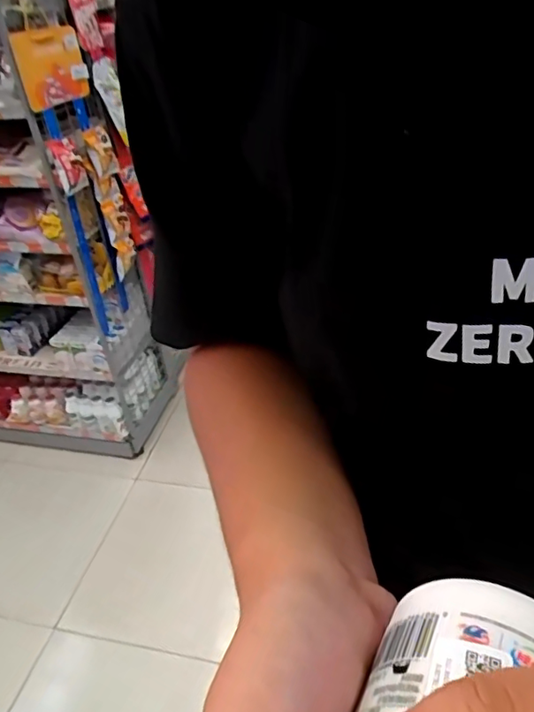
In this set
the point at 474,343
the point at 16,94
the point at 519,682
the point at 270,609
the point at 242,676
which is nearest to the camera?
the point at 519,682

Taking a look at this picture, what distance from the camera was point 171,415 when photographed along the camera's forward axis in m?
1.94

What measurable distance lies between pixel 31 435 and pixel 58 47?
124.1 centimetres

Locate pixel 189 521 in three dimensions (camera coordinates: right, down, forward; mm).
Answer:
(-256, 549, 1810)

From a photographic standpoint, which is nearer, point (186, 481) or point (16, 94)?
point (16, 94)

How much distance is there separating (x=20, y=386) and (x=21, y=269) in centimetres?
53.0

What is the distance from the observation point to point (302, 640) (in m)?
0.15

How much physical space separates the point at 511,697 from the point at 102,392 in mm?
1780

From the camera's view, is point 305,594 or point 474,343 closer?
point 305,594

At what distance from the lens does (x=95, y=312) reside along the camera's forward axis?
1461 millimetres

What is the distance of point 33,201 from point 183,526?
107.3 cm

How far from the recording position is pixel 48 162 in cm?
121.6

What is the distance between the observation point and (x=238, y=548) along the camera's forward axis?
0.21m

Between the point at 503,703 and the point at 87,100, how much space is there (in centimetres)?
146.3

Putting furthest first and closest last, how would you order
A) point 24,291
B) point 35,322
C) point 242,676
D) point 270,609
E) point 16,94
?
point 35,322 → point 24,291 → point 16,94 → point 270,609 → point 242,676

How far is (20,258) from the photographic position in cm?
145.8

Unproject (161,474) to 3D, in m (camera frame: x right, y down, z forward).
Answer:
(-0.350, 0.394, 1.814)

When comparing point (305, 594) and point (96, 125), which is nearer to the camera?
point (305, 594)

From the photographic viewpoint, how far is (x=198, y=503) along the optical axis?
186.2 cm

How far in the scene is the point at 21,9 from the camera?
43.10 inches

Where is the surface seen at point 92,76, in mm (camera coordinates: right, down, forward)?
(-423, -678, 1339)

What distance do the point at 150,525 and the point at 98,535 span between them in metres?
0.18

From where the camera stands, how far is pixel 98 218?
147.9 cm
